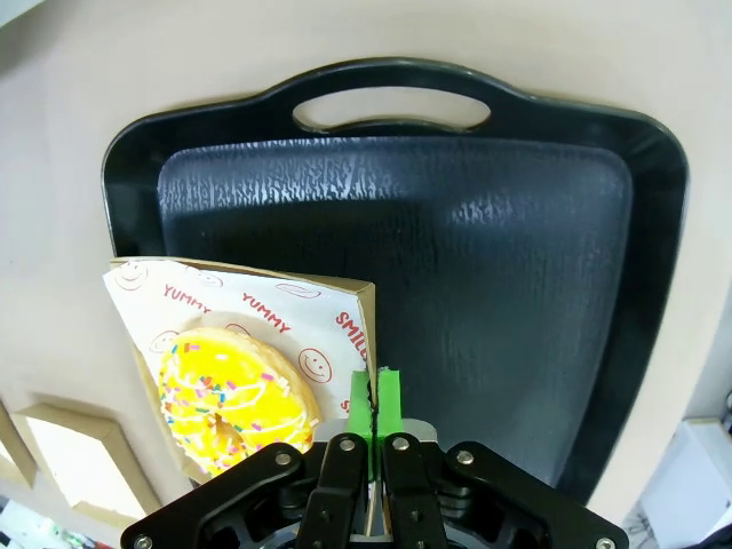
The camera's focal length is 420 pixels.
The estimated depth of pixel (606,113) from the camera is 14.8 centimeters.
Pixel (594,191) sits 18.3 centimeters from the camera.
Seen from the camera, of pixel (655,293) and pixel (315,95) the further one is pixel (655,293).
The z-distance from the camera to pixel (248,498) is 8.4 centimeters.
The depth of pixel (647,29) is 14.7 centimeters.
